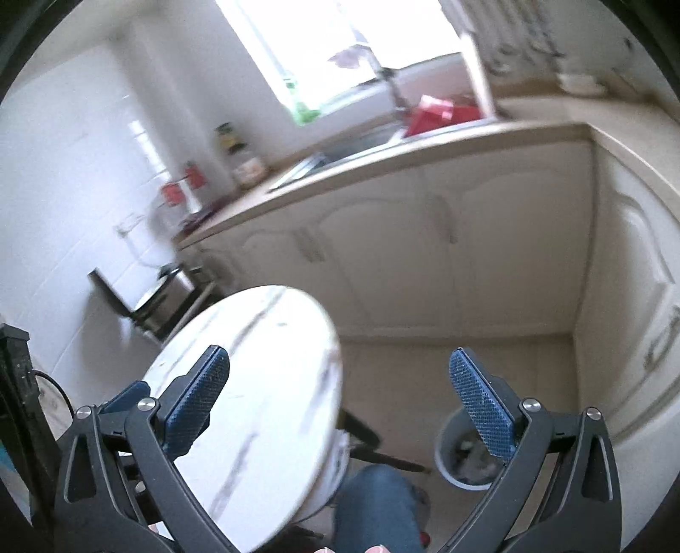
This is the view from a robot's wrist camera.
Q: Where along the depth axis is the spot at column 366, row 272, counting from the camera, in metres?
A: 0.89 metres
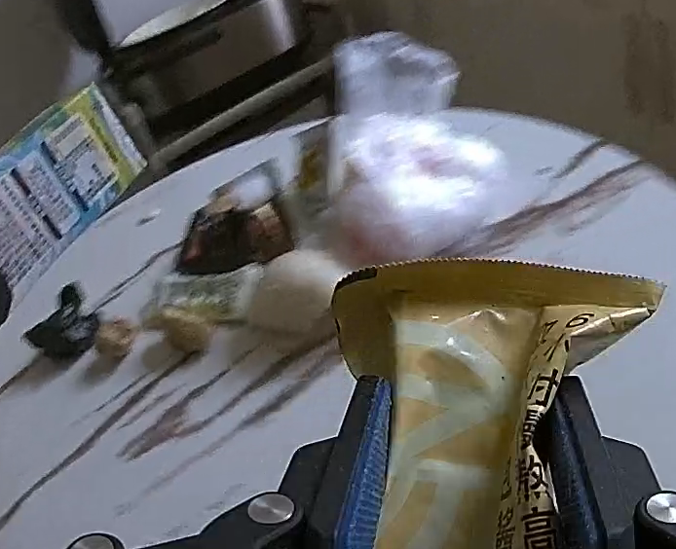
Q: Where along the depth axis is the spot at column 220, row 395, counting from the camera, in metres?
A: 0.32 metres
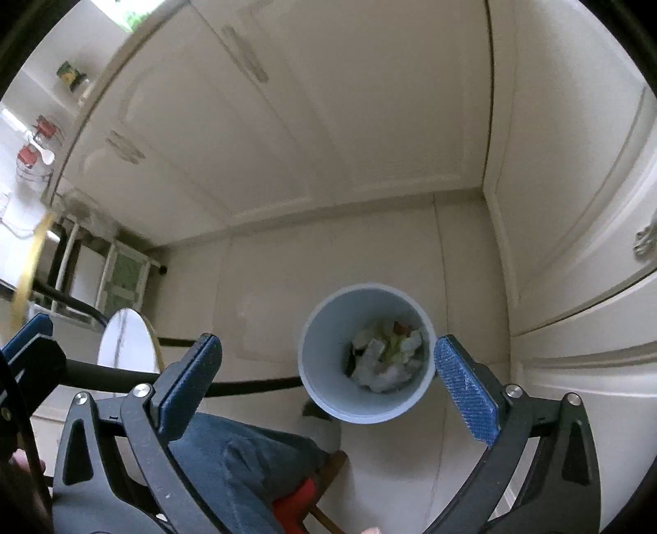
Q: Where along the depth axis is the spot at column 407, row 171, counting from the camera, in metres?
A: 0.62 metres
